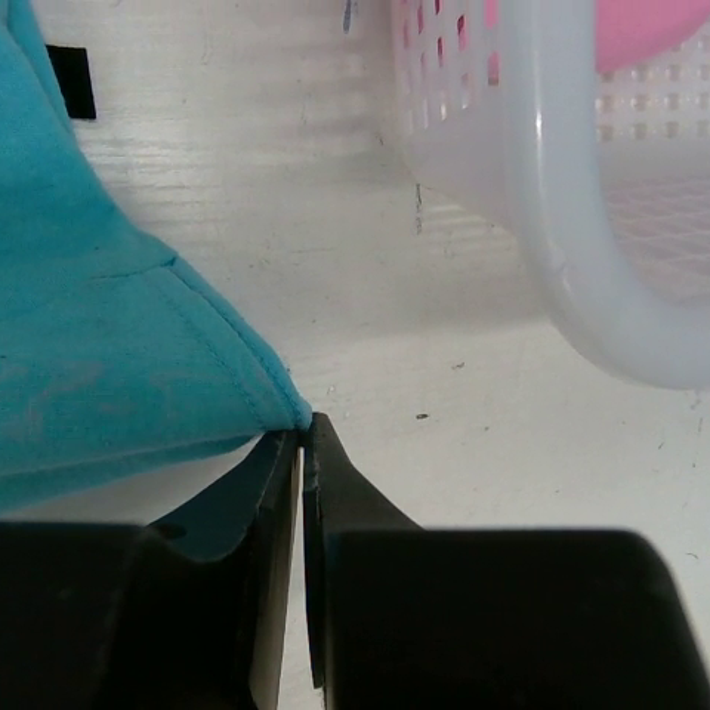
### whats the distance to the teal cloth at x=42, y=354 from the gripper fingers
0.068m

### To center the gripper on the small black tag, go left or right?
left

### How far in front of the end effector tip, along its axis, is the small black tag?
0.065m

